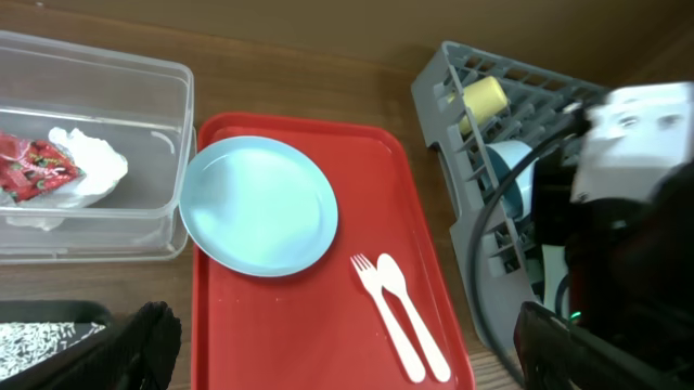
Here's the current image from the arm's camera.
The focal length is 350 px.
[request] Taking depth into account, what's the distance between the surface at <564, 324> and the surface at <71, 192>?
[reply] 41 centimeters.
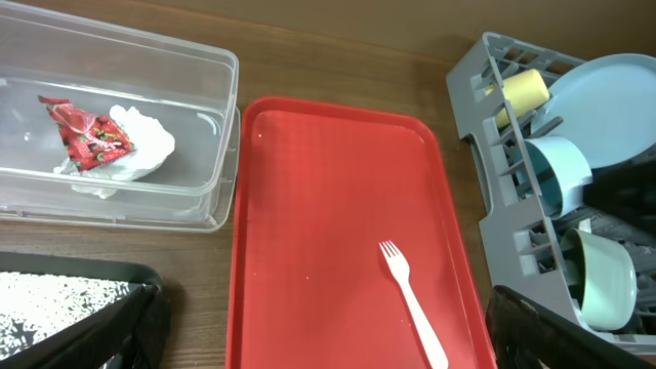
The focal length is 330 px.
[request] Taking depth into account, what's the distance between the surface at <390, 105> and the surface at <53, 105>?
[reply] 46 centimeters.
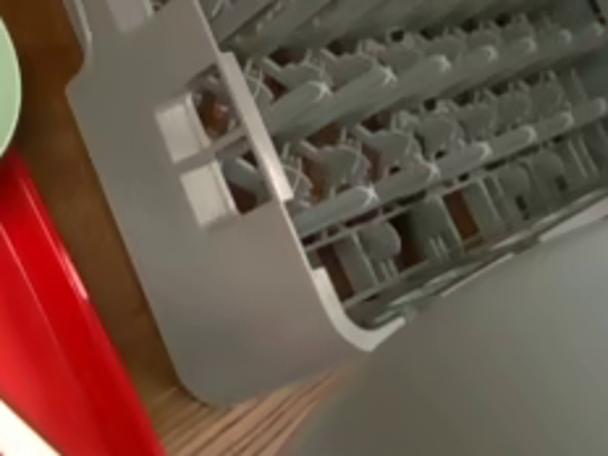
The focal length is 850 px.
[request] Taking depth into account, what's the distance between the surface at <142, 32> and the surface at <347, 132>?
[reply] 18 centimeters.
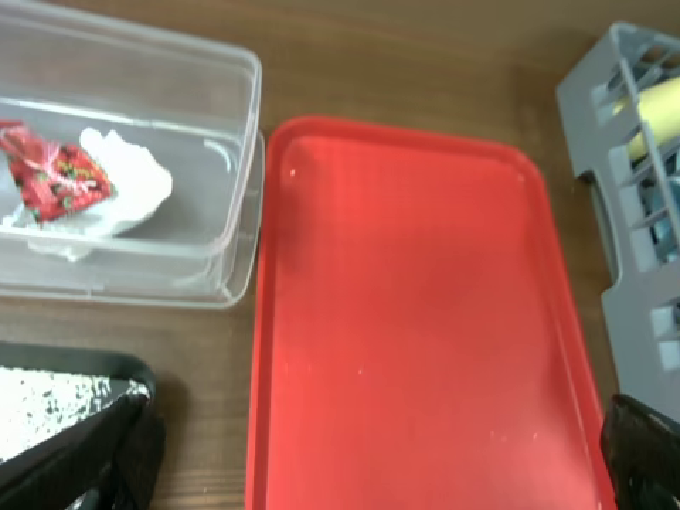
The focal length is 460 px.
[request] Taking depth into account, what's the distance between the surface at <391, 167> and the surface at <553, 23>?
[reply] 32 centimeters.
